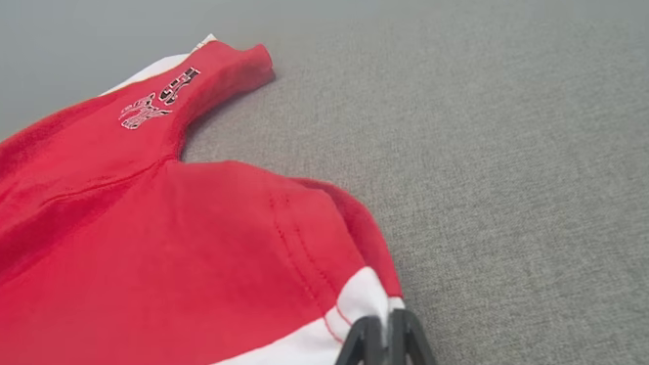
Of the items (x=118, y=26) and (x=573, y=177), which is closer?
(x=573, y=177)

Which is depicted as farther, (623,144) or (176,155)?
(176,155)

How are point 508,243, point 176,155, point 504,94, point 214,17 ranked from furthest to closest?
point 214,17, point 176,155, point 504,94, point 508,243

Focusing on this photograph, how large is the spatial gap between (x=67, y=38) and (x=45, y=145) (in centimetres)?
46.3

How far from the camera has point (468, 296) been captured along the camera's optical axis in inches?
5.86

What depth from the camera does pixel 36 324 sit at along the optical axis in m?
0.20

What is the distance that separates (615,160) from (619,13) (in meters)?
0.11

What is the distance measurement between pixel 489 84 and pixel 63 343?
0.21m

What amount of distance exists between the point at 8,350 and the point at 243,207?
114 mm

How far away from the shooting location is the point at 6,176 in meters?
0.32

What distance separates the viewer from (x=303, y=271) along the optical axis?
5.98 inches

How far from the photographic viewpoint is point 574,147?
18.1cm

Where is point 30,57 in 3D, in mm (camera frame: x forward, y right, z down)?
(759, -405, -167)

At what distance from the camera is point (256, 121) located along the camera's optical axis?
0.920 ft

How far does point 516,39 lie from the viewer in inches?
9.99

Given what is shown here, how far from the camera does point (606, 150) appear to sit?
17.4 centimetres

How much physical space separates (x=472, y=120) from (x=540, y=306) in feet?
0.33

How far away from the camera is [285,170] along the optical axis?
233 millimetres

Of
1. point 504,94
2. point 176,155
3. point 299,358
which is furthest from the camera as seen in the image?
point 176,155

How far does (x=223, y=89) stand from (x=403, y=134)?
12.7 cm

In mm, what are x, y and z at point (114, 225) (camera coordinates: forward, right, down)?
(242, -99, 22)

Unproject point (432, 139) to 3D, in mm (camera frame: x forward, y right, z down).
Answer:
(214, 47, -18)
